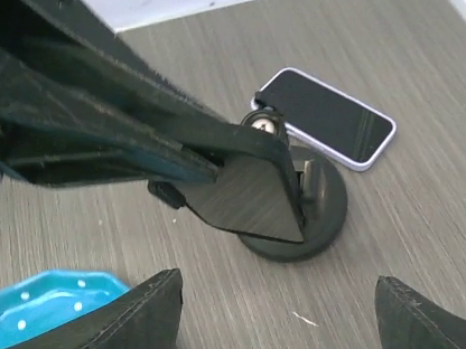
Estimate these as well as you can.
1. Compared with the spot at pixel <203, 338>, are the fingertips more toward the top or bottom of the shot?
Top
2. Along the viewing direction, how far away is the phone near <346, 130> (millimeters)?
464 millimetres
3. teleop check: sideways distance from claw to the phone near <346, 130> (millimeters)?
Right 66 millimetres
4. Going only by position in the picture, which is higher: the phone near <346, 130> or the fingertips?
The phone near <346, 130>
